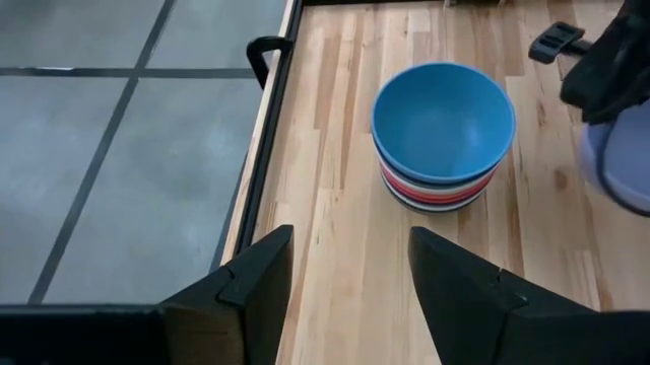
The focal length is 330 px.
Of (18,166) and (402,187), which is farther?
(18,166)

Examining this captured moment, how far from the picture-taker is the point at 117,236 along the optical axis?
1607 millimetres

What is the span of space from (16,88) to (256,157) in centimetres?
257.9

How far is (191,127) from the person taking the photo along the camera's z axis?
1822 mm

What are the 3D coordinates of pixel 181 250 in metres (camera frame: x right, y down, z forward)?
(-0.678, 0.305, 1.523)

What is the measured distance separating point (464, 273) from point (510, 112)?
334 millimetres

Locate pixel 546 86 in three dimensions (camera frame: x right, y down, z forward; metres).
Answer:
(0.387, -0.174, 0.573)

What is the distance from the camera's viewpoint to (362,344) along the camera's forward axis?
454mm

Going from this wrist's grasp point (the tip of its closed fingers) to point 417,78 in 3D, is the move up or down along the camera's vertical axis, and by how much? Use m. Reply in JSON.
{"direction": "up", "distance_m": 0.148}

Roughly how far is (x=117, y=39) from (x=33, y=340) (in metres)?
2.821

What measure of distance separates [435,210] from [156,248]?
1482 mm

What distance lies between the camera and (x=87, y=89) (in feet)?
6.824

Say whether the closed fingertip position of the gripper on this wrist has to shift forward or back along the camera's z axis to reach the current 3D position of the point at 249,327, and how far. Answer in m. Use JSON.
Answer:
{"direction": "back", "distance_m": 0.045}

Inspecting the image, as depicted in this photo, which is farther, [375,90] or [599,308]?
[375,90]

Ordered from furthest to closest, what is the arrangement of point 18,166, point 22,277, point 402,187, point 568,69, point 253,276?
point 18,166 > point 22,277 > point 568,69 > point 402,187 > point 253,276

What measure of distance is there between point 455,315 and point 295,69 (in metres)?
0.669

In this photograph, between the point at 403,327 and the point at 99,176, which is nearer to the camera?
the point at 403,327

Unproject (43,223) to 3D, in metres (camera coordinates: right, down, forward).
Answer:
(-1.489, 0.201, 1.704)

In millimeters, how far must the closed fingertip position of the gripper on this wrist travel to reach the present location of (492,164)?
270

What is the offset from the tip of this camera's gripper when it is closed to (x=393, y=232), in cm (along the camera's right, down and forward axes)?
(9.3, 5.4, 40.1)

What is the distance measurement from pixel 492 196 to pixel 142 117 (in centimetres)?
198.1

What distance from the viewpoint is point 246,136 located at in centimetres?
173.5

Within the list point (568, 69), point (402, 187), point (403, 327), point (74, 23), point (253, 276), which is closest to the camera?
point (253, 276)

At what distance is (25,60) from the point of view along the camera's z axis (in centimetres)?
229.3

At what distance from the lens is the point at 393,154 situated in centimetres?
41.3

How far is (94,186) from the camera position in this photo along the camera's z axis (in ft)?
5.753

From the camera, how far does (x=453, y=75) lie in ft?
1.266
